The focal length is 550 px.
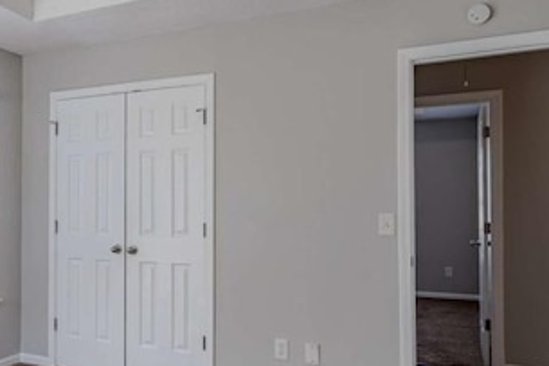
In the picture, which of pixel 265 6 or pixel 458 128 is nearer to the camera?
pixel 265 6

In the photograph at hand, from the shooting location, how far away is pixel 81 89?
12.9ft

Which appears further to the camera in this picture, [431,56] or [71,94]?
[71,94]

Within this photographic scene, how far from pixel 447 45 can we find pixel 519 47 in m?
0.33

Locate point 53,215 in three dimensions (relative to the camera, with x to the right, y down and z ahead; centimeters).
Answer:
(-167, 24, 397)

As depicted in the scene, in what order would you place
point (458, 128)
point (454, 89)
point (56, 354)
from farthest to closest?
point (458, 128)
point (454, 89)
point (56, 354)

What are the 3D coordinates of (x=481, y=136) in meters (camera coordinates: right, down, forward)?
(1.56, -0.35, 4.67)

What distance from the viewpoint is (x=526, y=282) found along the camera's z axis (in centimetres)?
431

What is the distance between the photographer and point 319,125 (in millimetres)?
3389

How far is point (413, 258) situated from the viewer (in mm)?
3201

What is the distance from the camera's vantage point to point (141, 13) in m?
3.37

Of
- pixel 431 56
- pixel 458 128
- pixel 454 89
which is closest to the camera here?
pixel 431 56

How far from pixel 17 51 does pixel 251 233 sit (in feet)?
7.49

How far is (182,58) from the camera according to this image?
3706 millimetres

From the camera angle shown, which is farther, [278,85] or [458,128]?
[458,128]

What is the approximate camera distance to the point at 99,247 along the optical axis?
3827mm

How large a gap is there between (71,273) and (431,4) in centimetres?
291

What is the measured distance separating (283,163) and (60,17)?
165cm

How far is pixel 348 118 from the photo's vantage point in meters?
3.33

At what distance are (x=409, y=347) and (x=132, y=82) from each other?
96.2 inches

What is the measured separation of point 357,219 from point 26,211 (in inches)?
98.4

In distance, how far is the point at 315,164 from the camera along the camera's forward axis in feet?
11.1

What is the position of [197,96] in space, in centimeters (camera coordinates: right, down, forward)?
(-52, -56, 365)
